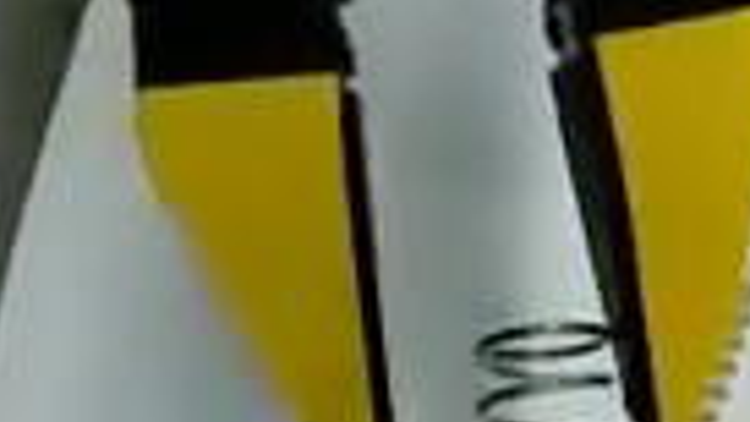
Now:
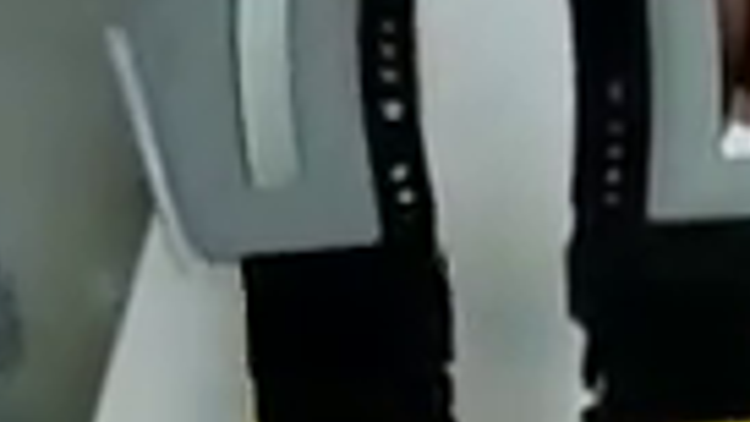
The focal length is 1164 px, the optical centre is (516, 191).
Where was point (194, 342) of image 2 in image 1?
[106, 226]
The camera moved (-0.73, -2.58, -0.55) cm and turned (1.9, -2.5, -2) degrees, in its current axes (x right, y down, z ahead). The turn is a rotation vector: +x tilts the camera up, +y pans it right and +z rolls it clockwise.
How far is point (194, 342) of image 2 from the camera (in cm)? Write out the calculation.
Match in image 1: (106, 226)
Lens distortion: too large to triangulate
Estimated depth ≈ 26.4 cm
